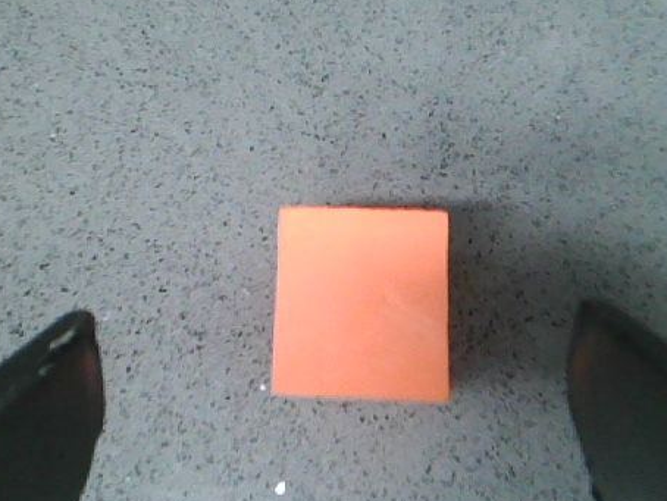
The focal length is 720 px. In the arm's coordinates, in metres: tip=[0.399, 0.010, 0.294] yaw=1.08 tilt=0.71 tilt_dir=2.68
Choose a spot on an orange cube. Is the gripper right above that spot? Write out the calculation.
Orange cube: at (362, 285)
Going straight down, the gripper lands at: (364, 396)
Error right in the picture ≈ 0.000 m
Error up in the picture ≈ 0.035 m
Picture right, in the arm's axes = (cos(yaw), sin(yaw)) = (cos(1.08), sin(1.08)) = (0.471, 0.882)
Picture up, in the arm's axes = (-sin(yaw), cos(yaw)) = (-0.882, 0.471)
Move = error right × picture right + error up × picture up = 0.000 × (0.471, 0.882) + 0.035 × (-0.882, 0.471) = (-0.031, 0.016) m
Target = tip + move = (0.399, 0.010) + (-0.031, 0.016) = (0.368, 0.026) m
Distance to move = √((-0.031)² + 0.016²) = 0.035 m
Lined up (within 0.02 m)? 0.035 ≥ 0.02, so no
